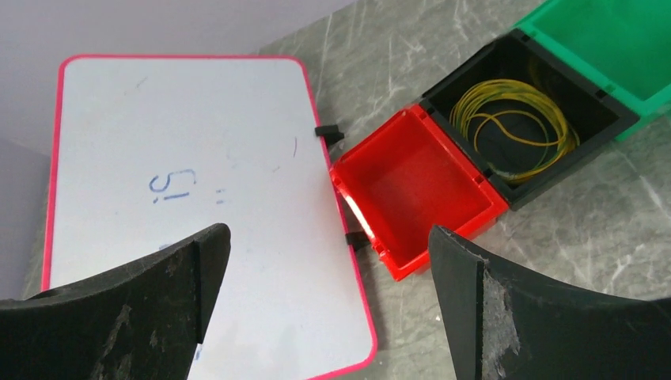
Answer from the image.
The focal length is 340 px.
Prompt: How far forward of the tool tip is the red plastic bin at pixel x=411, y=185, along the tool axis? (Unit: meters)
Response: 0.190 meters

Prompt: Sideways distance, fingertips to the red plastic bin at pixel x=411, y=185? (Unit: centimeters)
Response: right 8.9 centimeters

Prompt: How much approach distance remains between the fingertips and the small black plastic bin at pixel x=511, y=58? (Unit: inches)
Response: 10.4 inches

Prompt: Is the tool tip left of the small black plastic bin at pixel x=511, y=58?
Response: yes

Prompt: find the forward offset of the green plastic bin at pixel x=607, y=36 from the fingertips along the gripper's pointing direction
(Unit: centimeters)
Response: 28.8 centimeters

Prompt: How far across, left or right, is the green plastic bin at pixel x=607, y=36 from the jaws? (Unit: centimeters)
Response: right 29.7 centimeters

